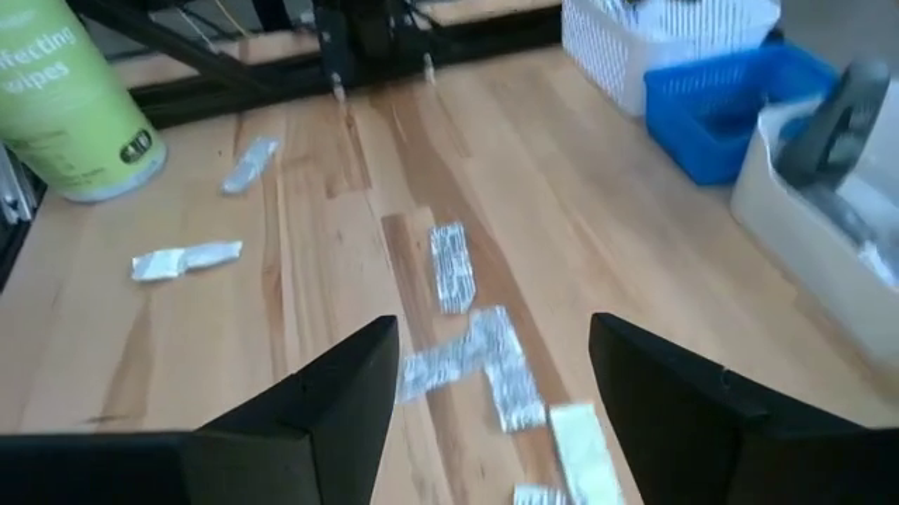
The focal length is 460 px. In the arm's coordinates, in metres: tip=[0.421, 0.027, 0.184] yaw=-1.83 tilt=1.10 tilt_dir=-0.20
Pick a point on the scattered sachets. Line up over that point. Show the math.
Scattered sachets: pixel (469, 349)
Where the gripper would land: below the image
Error right in the image ≈ -0.024 m
Error up in the image ≈ 0.101 m
Image right, in the arm's axes = (cos(yaw), sin(yaw)) = (cos(-1.83), sin(-1.83)) = (-0.256, -0.967)
Image up, in the arm's axes = (-sin(yaw), cos(yaw)) = (0.967, -0.256)
Move = error right × image right + error up × image up = -0.024 × (-0.256, -0.967) + 0.101 × (0.967, -0.256) = (0.104, -0.003) m
Target = tip + move = (0.421, 0.027) + (0.104, -0.003) = (0.525, 0.024) m
Distance to move = √(0.104² + (-0.003)²) = 0.104 m
Already lined up (within 0.02 m)? 0.104 ≥ 0.02, so no
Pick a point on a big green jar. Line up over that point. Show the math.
Big green jar: pixel (77, 104)
Where the gripper would land: below the image
Error right in the image ≈ -0.339 m
Error up in the image ≈ 0.283 m
Image right, in the arm's axes = (cos(yaw), sin(yaw)) = (cos(-1.83), sin(-1.83)) = (-0.256, -0.967)
Image up, in the arm's axes = (-sin(yaw), cos(yaw)) = (0.967, -0.256)
Move = error right × image right + error up × image up = -0.339 × (-0.256, -0.967) + 0.283 × (0.967, -0.256) = (0.360, 0.255) m
Target = tip + move = (0.421, 0.027) + (0.360, 0.255) = (0.781, 0.282) m
Distance to move = √(0.360² + 0.255²) = 0.441 m
Already lined up (within 0.02 m)? 0.441 ≥ 0.02, so no
